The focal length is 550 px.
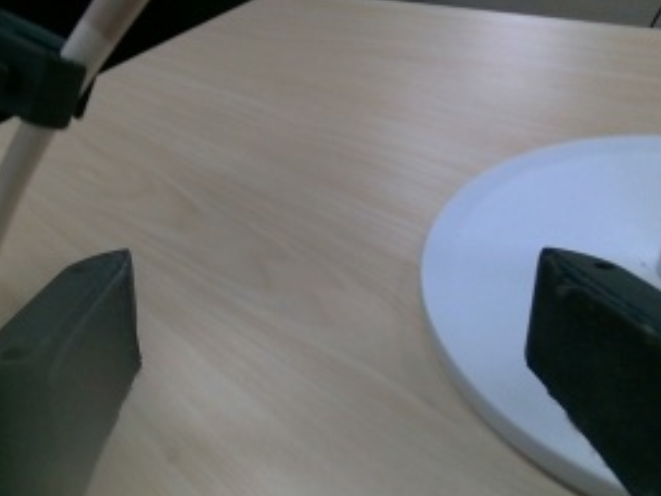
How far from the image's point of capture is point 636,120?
13.52 inches

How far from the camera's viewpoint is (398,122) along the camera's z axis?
379mm

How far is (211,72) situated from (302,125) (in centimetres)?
15.5

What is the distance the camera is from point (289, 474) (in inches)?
7.77

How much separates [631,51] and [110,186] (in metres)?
0.382

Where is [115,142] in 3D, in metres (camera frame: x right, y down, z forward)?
(-0.168, -0.082, 0.417)

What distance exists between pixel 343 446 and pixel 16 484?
0.153m

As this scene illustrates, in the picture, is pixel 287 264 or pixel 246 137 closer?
pixel 287 264

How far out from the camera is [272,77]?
18.45 inches

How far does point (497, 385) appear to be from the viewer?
20.4 centimetres

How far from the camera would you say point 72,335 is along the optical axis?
6.8 cm

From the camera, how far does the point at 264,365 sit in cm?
23.6

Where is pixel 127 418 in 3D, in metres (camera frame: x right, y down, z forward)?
(-0.084, 0.071, 0.222)

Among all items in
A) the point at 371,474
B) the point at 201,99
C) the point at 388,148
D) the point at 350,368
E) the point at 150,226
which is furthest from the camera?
the point at 201,99

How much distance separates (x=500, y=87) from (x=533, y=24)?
0.119 meters

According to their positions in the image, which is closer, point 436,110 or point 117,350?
point 117,350

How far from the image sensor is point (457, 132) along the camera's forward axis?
1.179 ft

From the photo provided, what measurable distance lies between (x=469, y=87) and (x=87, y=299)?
1.235 ft

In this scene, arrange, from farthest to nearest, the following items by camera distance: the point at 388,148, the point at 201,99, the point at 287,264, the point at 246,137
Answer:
the point at 201,99, the point at 246,137, the point at 388,148, the point at 287,264

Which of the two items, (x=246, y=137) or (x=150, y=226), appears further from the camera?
(x=246, y=137)

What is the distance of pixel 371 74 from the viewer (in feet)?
1.457

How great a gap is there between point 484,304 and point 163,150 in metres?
0.264

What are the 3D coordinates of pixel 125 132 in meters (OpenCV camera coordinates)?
(-0.164, -0.092, 0.427)
